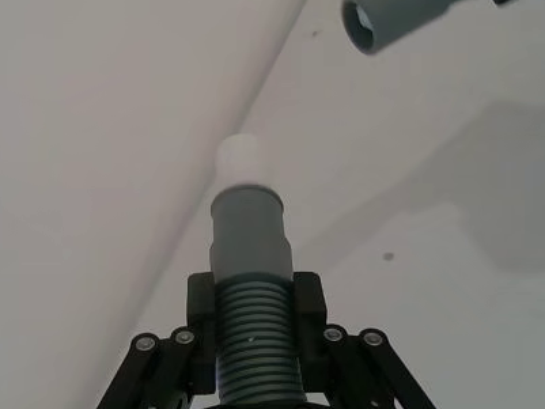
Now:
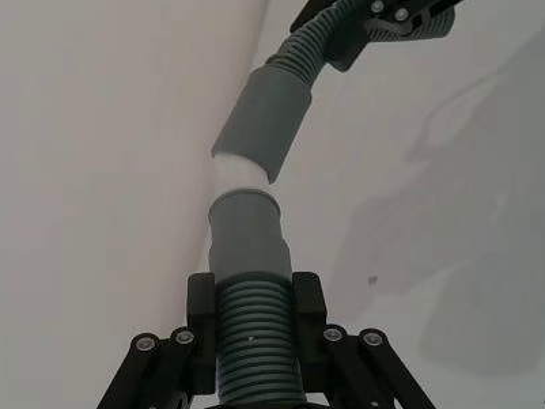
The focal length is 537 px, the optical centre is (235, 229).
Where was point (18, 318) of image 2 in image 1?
[20, 205]
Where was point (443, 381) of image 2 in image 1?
[460, 374]
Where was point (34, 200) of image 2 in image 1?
[63, 88]
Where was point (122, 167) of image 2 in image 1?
[158, 80]
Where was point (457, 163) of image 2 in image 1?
[515, 165]
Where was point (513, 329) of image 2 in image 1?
[543, 341]
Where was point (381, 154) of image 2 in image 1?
[434, 136]
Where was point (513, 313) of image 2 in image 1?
out of view
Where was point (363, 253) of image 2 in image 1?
[397, 229]
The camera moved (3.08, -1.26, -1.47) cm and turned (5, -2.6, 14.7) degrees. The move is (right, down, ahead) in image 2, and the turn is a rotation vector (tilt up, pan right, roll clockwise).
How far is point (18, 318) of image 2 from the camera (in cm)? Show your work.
Match in image 1: (20, 205)
Lens distortion: small
Without the rotation = (20, 205) rotated by (-5, 2.6, -14.7) degrees = (54, 303)
Parallax in x = 54 - 18 = 36 px
Pixels from centre = 54 - 235 = -181 px
Depth = (focal length * move right - pixels from centre * move ahead) / parallax = (537 * 3.08 - (-181) * (-1.47)) / 36 = (1653.96 - 266.07) / 36 = 1387.89 / 36 = 38.6 cm
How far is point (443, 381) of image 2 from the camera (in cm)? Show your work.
Match in image 1: (460, 374)
Lens distortion: small
Without the rotation = (460, 374) rotated by (-5, 2.6, -14.7) degrees = (532, 360)
Parallax in x = 532 - 443 = 89 px
Pixels from centre = 532 - 235 = 297 px
Depth = (focal length * move right - pixels from centre * move ahead) / parallax = (537 * 3.08 - 297 * (-1.47)) / 89 = (1653.96 - (-436.59)) / 89 = 2090.55 / 89 = 23.5 cm
